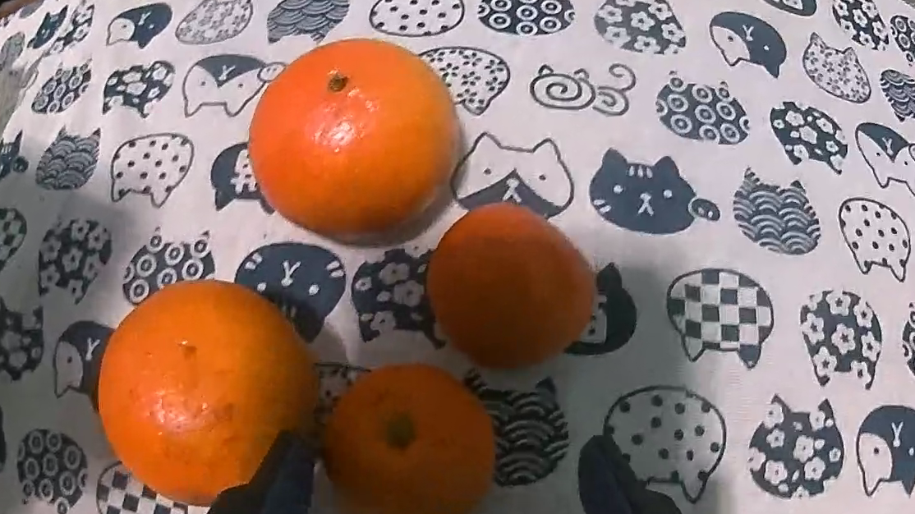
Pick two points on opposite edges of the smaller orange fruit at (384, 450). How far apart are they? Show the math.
Real size ~ 4.1 cm
Opposite edges: (324, 450), (494, 450)
Size in pixels = 494 - 324 = 170 px
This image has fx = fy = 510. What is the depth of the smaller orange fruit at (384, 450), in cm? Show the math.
Distance from the camera = focal length * real size / size in pixels = 510 * 4.1 / 170 = 12.3 cm
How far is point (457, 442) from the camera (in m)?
0.115
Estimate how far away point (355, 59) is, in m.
0.129
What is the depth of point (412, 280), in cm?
16.6
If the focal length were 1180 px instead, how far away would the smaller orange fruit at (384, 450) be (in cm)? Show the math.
Distance from the camera = focal length * real size / size in pixels = 1180 * 4.1 / 170 = 28.5 cm
